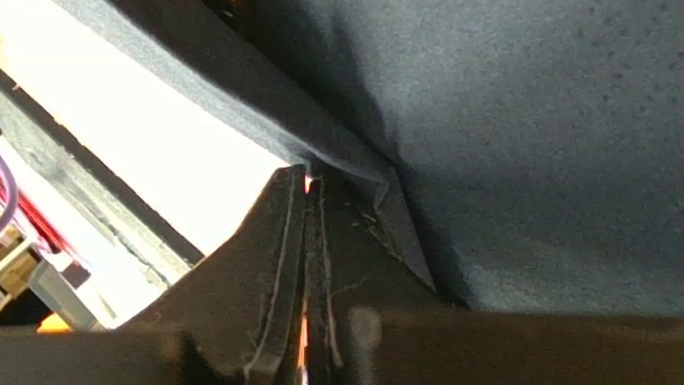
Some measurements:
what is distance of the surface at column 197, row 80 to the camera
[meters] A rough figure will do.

0.12 meters

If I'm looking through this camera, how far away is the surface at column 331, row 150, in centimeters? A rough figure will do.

12 centimeters

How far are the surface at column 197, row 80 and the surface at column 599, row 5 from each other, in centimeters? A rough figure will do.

7 centimeters

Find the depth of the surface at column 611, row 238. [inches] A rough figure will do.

4 inches

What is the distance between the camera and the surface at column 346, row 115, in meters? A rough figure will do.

0.13 meters

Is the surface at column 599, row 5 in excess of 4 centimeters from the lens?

yes

